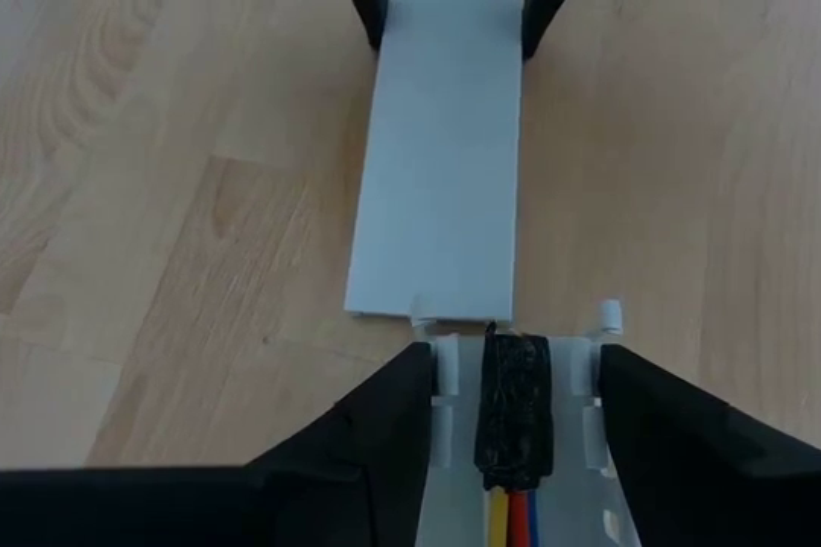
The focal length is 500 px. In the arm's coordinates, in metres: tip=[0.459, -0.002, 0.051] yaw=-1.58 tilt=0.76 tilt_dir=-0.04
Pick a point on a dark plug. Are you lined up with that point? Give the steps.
Dark plug: pixel (513, 406)
Going straight down, the gripper lands at: (510, 363)
Gap right in the picture ≈ 0.000 m
Gap up in the picture ≈ -0.009 m
Picture right, in the arm's axes = (cos(yaw), sin(yaw)) = (cos(-1.58), sin(-1.58)) = (-0.009, -1.000)
Picture up, in the arm's axes = (-sin(yaw), cos(yaw)) = (1.000, -0.009)
Move = gap right × picture right + gap up × picture up = 0.000 × (-0.009, -1.000) + (-0.009) × (1.000, -0.009) = (-0.009, 0.000) m
Goal = tip + move = (0.459, -0.002) + (-0.009, 0.000) = (0.450, -0.002) m
Distance to move = √((-0.009)² + 0.000²) = 0.009 m
Lined up (within 0.02 m)? 0.009 < 0.02, so yes
